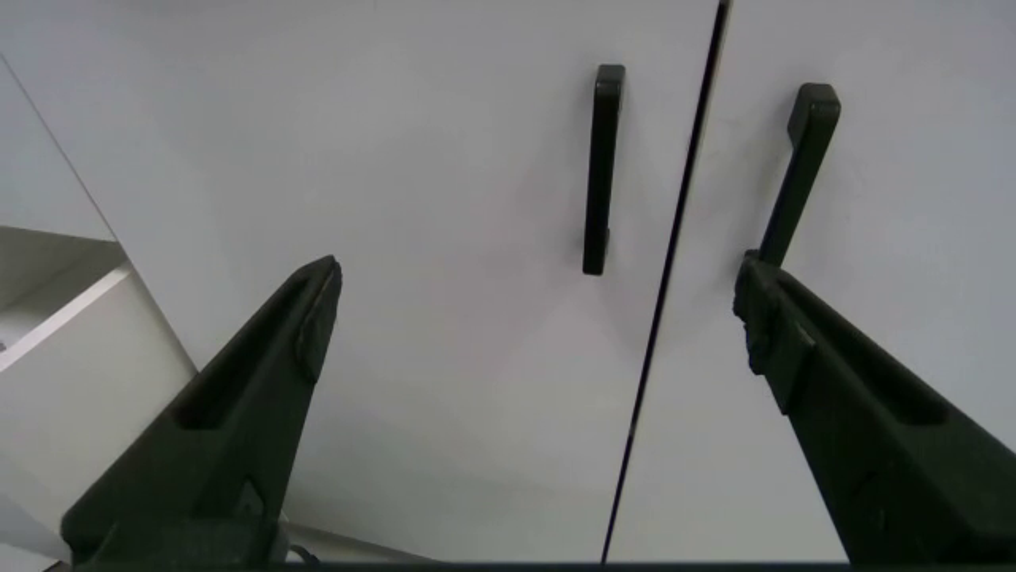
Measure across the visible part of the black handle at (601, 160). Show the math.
Actual span ≈ 10.1 cm
Edge pixels: (590, 274), (611, 65)
Span in pixels = √((611 - 590)² + (274 - 65)²) = 210 px
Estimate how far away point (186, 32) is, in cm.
26.7
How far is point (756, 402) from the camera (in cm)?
31.6
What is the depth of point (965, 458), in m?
0.068
